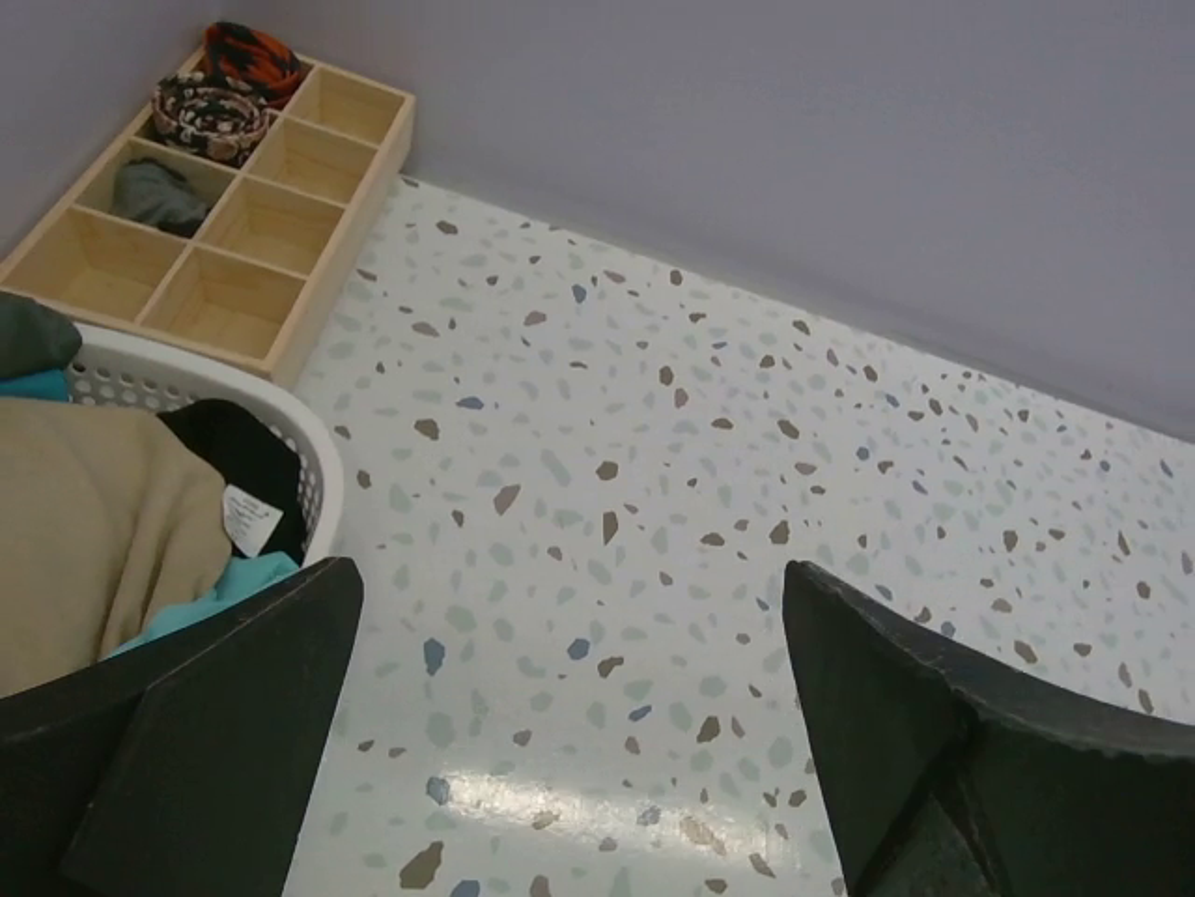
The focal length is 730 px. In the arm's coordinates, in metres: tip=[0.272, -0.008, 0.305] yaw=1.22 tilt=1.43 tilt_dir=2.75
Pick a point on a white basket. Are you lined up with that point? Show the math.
White basket: pixel (221, 382)
Going straight down, the gripper lands at: (426, 796)
Offset right in the picture ≈ -0.139 m
Offset up in the picture ≈ 0.180 m
Picture right, in the arm's axes = (cos(yaw), sin(yaw)) = (cos(1.22), sin(1.22)) = (0.344, 0.939)
Picture up, in the arm's axes = (-sin(yaw), cos(yaw)) = (-0.939, 0.344)
Move = offset right × picture right + offset up × picture up = -0.139 × (0.344, 0.939) + 0.180 × (-0.939, 0.344) = (-0.217, -0.069) m
New position = tip + move = (0.272, -0.008) + (-0.217, -0.069) = (0.055, -0.077) m
Length of the move = √((-0.217)² + (-0.069)²) = 0.228 m
Lined up (within 0.02 m)? 0.228 ≥ 0.02, so no
